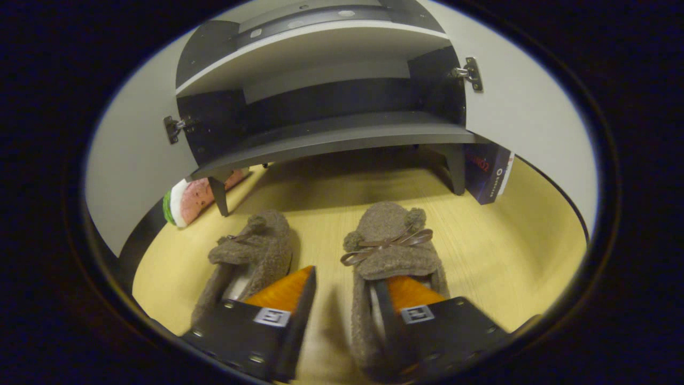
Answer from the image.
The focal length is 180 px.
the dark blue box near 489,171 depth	185 mm
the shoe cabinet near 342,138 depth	203 mm
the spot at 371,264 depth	113 mm
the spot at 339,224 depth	242 mm
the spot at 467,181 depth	250 mm
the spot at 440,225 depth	207 mm
